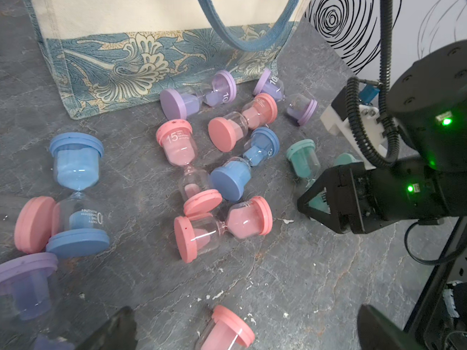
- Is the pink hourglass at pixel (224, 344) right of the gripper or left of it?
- Left
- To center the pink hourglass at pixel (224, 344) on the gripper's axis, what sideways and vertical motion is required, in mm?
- Left 18mm, down 119mm
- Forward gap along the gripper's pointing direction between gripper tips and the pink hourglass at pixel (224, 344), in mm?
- 58mm
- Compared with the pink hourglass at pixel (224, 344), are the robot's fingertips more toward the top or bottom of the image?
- Top
